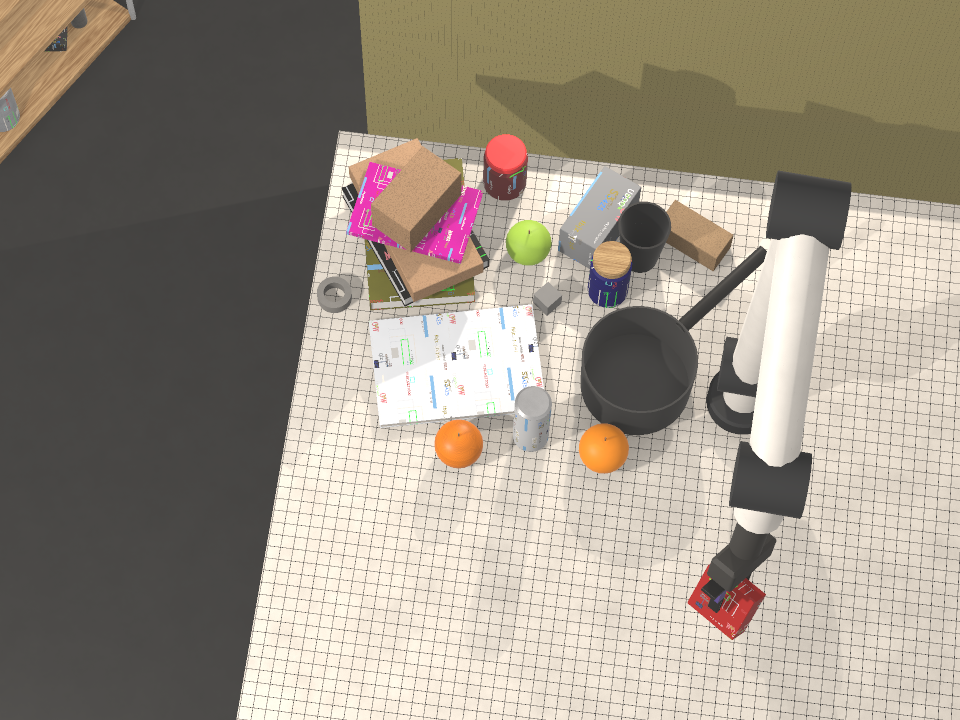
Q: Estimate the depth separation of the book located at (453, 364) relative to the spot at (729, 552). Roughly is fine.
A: Around 61 cm
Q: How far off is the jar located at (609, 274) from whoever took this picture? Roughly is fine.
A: Around 347 cm
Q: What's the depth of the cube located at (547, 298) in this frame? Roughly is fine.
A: Around 355 cm
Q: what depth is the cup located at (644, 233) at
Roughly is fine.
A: Around 360 cm
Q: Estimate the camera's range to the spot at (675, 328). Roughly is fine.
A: Around 349 cm
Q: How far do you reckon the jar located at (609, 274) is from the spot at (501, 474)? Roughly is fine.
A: Around 33 cm
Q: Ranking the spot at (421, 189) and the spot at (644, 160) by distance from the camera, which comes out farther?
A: The spot at (644, 160)
